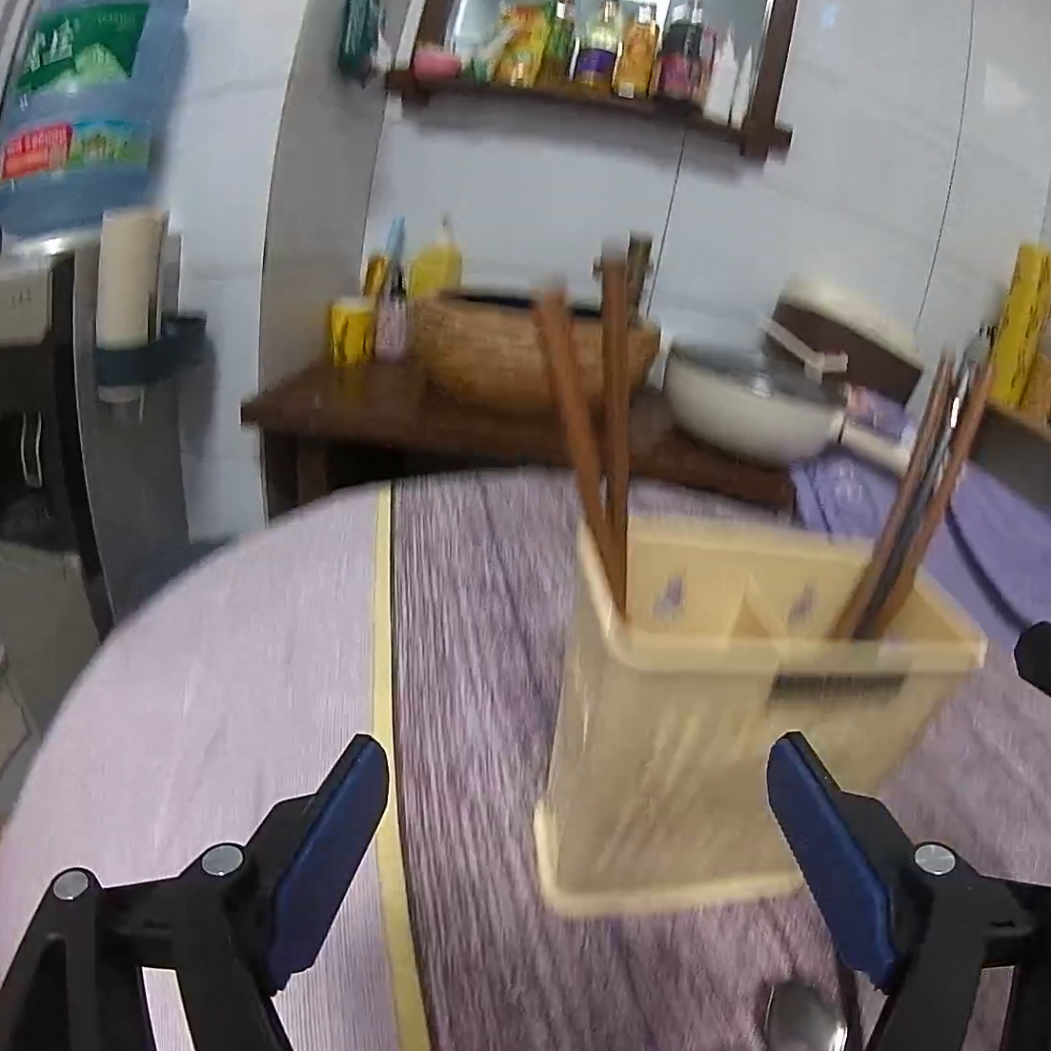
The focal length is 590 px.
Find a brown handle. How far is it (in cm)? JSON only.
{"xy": [551, 313], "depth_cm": 16.0}
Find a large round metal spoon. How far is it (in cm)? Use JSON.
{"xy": [804, 1026], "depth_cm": 17.0}
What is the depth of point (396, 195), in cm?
93.7
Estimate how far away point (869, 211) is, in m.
0.924
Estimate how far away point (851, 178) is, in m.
0.890
